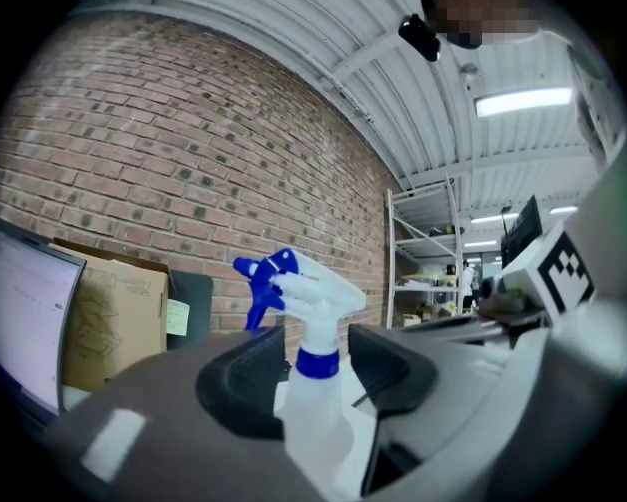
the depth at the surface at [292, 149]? Around 0.679 metres.
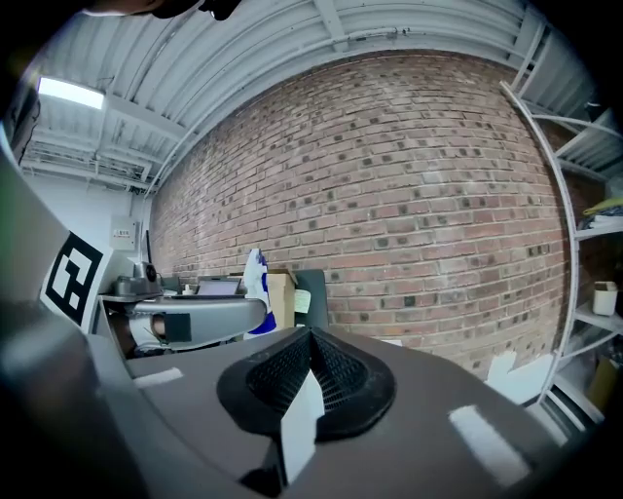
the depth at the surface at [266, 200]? Around 0.735 metres.
